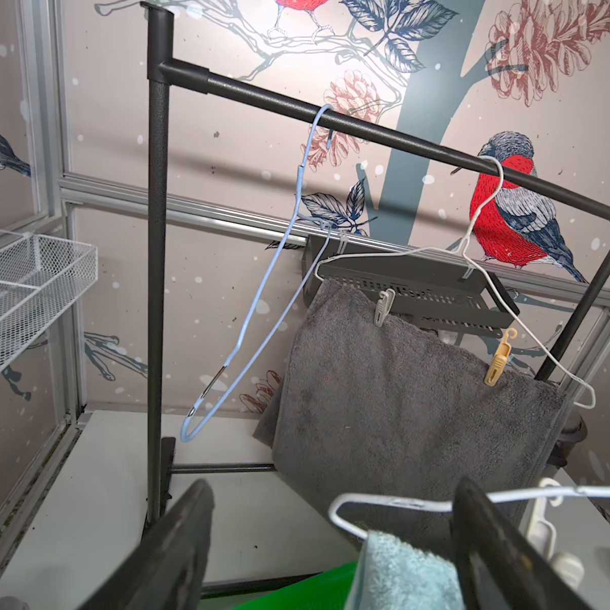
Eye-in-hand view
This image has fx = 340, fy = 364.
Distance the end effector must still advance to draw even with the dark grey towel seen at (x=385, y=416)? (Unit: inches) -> Approx. 12.9 inches.
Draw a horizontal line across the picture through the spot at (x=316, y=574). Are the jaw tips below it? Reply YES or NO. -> NO.
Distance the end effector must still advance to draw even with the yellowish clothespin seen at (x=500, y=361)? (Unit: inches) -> Approx. 10.6 inches.
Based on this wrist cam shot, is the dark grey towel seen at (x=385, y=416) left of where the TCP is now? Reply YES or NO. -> NO.
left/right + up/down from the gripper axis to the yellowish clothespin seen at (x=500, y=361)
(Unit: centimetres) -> Right 20.1 centimetres; down 15.7 centimetres.
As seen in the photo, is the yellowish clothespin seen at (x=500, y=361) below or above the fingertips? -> Above.
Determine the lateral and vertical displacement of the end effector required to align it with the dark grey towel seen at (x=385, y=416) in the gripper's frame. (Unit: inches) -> Right 3.3 inches; down 11.7 inches.
